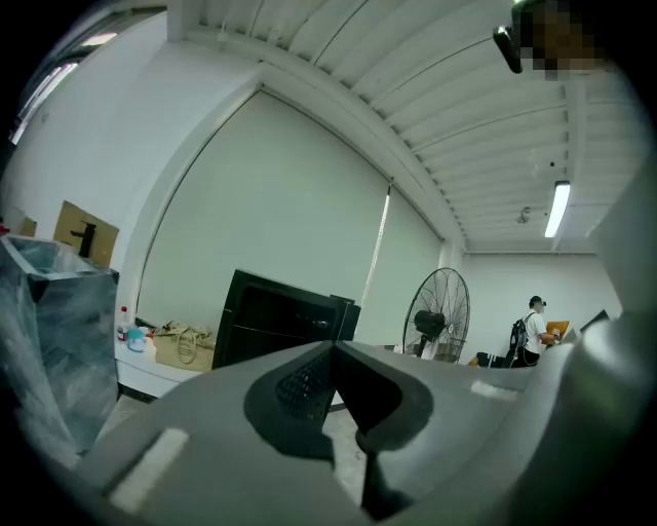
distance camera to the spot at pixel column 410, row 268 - 5.7 feet
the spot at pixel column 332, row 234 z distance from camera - 3.9 feet
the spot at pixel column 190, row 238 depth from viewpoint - 2.3 feet
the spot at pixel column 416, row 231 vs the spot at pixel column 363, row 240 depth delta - 1.6 feet
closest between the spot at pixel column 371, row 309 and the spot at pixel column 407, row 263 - the spot at pixel column 371, row 309
